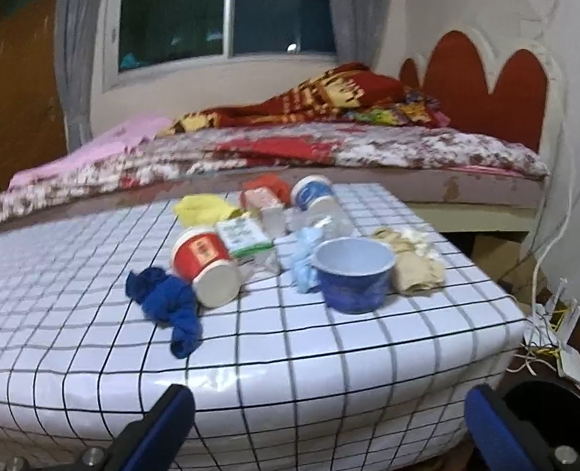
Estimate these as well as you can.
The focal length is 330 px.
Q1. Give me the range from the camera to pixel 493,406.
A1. The depth is 0.075 m.

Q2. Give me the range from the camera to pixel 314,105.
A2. The depth is 1.601 m.

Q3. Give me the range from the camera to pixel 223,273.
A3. The depth is 0.330 m.

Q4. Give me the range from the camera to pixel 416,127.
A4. The depth is 1.438 m.

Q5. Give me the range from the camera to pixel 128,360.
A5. The depth is 0.266 m.

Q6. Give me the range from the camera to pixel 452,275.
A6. The depth is 0.364 m.

